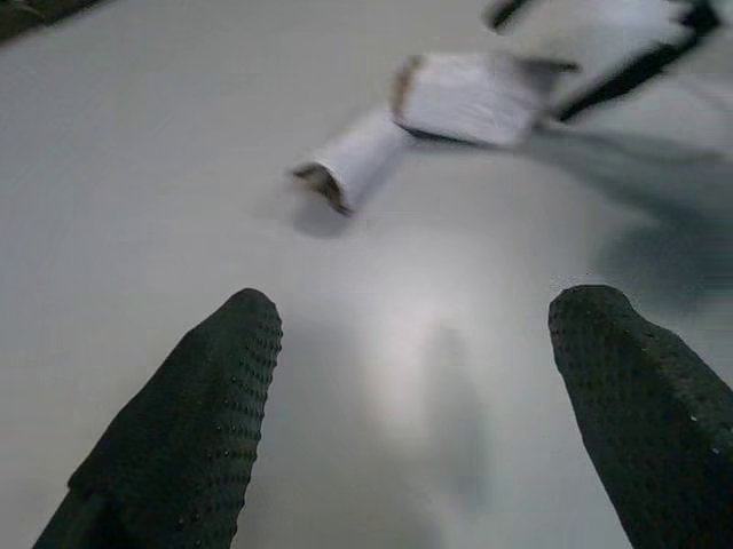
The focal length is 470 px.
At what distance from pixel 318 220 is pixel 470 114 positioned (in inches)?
4.84

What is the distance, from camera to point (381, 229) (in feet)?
0.82

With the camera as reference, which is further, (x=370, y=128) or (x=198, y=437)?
(x=370, y=128)

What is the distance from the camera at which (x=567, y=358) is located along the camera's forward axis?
0.09 m

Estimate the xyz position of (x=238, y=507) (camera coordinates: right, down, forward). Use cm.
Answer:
(-2.0, 3.7, 7.4)

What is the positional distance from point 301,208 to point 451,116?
0.378 ft

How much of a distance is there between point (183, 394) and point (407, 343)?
14.8 centimetres

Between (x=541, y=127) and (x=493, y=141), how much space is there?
0.04m

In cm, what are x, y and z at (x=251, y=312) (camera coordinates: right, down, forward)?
(-2.2, 0.7, 8.7)

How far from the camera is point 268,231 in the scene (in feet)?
0.83

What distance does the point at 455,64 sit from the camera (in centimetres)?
31.2

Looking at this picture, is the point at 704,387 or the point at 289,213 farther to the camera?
the point at 289,213

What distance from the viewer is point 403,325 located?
21.0 centimetres

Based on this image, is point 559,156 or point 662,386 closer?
point 662,386

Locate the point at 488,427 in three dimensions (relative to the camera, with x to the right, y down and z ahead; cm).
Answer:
(4.6, 5.8, 17.5)

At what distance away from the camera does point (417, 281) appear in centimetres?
22.6

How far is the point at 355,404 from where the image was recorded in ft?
0.61

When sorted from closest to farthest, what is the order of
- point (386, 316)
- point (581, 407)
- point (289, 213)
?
point (581, 407) < point (386, 316) < point (289, 213)

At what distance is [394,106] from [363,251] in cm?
11.9

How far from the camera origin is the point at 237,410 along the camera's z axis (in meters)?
0.07

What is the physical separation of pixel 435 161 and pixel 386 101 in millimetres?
72

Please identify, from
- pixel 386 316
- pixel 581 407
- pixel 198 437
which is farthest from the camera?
pixel 386 316

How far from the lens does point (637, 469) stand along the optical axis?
0.07m
